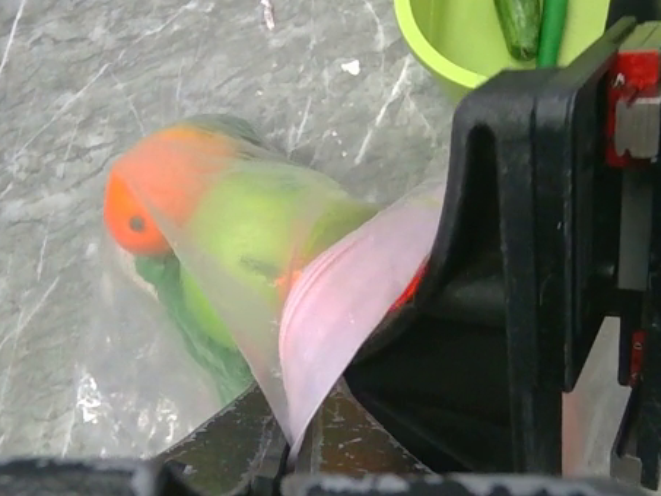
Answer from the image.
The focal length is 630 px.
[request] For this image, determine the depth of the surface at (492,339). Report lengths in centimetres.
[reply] around 12 centimetres
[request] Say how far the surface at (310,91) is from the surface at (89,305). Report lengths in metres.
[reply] around 0.20 metres
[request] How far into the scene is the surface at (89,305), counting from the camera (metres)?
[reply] around 0.40 metres
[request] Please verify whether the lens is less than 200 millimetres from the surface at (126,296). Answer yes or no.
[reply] no
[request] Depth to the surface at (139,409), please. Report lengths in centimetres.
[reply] around 37 centimetres
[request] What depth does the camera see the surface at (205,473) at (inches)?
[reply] around 3 inches
